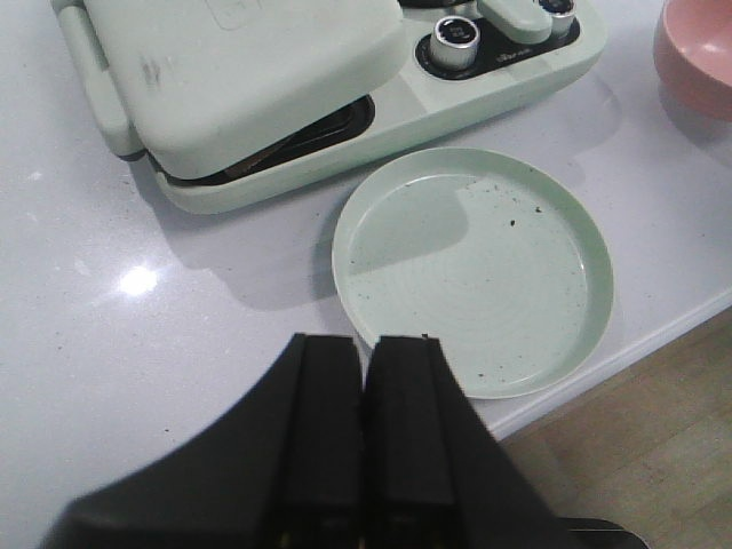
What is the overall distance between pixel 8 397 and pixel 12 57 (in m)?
0.288

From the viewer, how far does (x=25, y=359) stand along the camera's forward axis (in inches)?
13.35

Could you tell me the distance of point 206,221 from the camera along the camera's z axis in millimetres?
395

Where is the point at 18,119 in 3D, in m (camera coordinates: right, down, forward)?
(-0.265, -0.098, 0.430)

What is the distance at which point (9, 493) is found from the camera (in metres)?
0.303

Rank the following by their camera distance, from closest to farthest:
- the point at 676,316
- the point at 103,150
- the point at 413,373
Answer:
the point at 413,373, the point at 676,316, the point at 103,150

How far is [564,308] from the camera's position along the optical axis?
370 mm

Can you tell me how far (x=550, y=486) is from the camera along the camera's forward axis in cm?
105.0

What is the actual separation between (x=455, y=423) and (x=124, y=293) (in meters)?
0.327

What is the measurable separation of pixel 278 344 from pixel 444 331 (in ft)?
0.346

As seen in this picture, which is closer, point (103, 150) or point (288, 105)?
point (288, 105)

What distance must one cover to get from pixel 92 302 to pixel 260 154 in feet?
0.472

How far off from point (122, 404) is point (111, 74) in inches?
7.64

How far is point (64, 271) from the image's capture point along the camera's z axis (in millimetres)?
369

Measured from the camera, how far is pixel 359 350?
1.178ft

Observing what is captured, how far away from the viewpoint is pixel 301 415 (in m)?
0.087

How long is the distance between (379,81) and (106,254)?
8.39 inches

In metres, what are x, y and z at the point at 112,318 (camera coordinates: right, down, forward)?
(-0.160, 0.044, 0.356)

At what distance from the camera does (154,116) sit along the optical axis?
12.06 inches

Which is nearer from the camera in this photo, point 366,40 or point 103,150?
point 366,40

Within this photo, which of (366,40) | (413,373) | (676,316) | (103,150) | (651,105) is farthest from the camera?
(651,105)

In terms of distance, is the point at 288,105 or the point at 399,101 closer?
the point at 288,105

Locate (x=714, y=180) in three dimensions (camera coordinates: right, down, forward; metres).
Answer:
(0.269, -0.053, 0.438)
